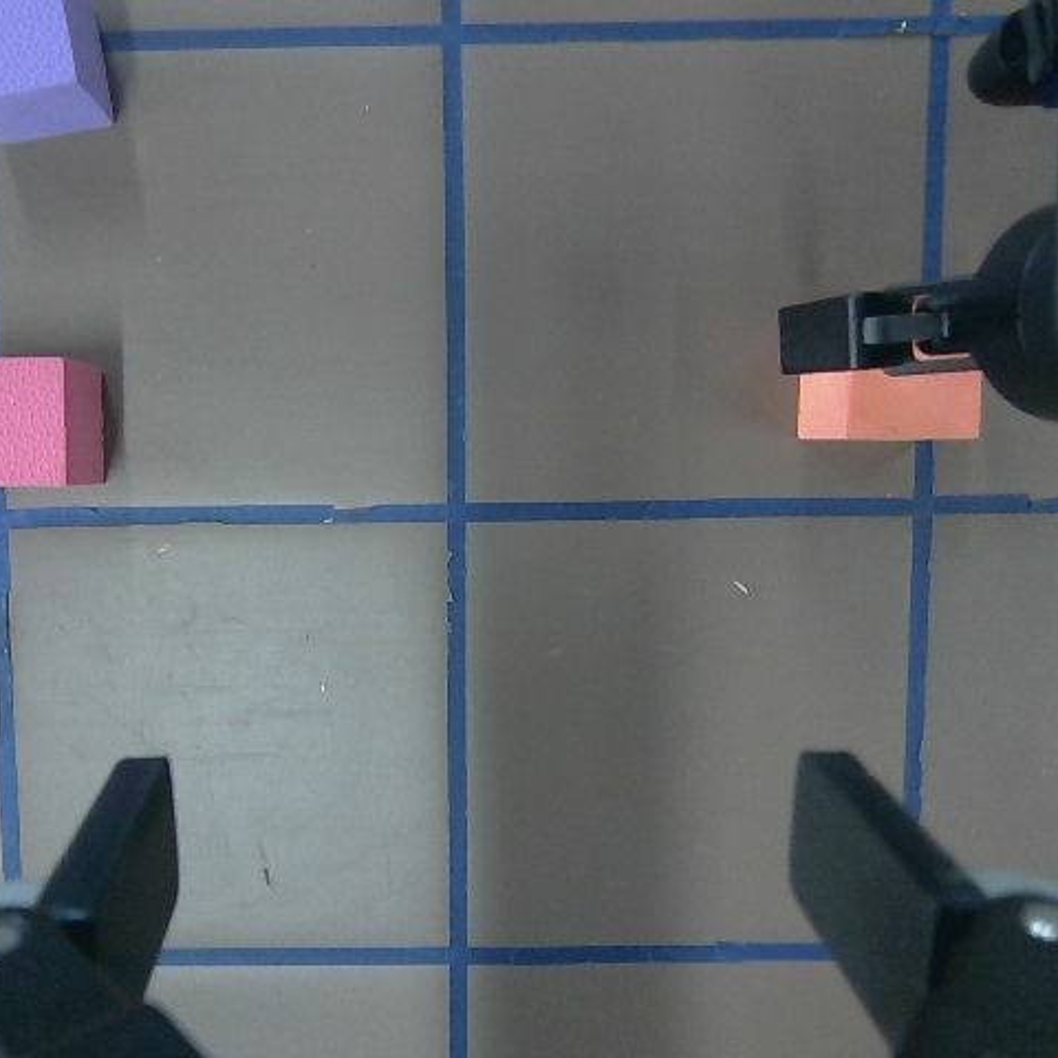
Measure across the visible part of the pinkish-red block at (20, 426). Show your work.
Physical span ≈ 5.8 cm
Edge pixels: (20, 358), (20, 486)
Span in pixels = 486 − 358 = 128 px
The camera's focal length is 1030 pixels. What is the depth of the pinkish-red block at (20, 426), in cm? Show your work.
Depth = focal length × physical span / span in pixels = 1030 × 5.8 / 128 = 46.7 cm
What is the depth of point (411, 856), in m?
0.548
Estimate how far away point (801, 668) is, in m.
0.537
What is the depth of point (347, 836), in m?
0.548
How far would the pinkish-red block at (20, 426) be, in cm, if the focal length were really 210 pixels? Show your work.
Depth = focal length × physical span / span in pixels = 210 × 5.8 / 128 = 9.5 cm
